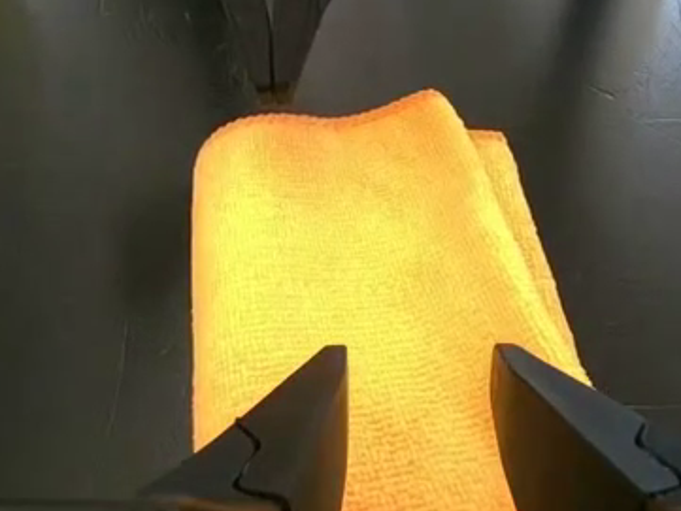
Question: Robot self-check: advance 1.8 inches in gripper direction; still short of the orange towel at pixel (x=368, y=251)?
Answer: Yes.

